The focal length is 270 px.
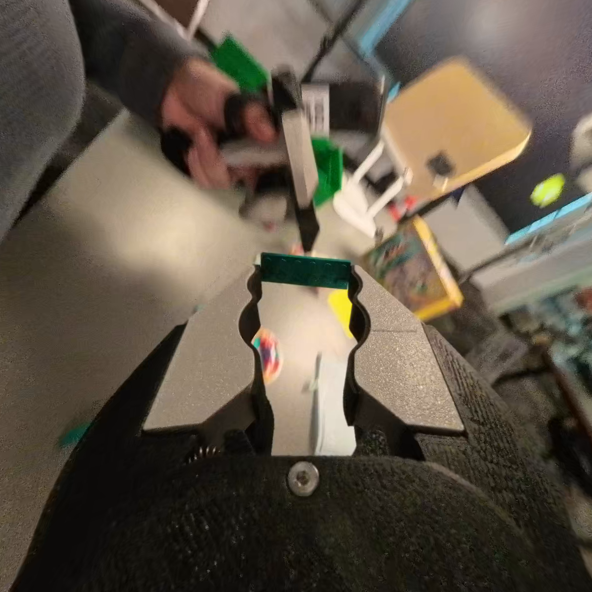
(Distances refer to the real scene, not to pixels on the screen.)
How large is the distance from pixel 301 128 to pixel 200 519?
179 millimetres

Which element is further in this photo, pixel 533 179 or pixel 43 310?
pixel 533 179

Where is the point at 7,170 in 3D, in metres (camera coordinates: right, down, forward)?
(-0.167, -0.074, 0.163)

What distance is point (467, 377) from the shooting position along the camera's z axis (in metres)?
0.073

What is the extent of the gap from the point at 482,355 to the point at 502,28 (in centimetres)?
206.0

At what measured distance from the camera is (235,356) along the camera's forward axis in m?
0.082

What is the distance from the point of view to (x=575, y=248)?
4.038 m

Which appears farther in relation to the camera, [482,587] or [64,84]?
[64,84]

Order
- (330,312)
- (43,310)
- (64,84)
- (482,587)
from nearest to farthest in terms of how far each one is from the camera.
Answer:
(482,587)
(64,84)
(43,310)
(330,312)

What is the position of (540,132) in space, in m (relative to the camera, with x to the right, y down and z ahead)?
(1.366, -0.913, 1.429)

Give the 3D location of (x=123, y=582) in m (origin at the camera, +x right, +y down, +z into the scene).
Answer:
(-0.025, 0.041, 0.041)

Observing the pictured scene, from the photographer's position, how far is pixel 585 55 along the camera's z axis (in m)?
1.165

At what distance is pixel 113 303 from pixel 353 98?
10.93 inches

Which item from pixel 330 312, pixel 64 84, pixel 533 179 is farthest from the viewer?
pixel 533 179

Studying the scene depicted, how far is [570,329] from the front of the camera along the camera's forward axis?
4.619m

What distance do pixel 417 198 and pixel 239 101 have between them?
1.633 ft

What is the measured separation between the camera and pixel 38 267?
22.2cm

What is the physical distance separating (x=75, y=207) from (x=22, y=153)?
104mm

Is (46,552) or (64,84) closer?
(46,552)

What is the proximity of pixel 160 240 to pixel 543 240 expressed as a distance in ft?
2.818

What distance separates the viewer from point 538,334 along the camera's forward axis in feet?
15.265

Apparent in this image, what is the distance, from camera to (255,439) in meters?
0.265

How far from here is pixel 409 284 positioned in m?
0.507
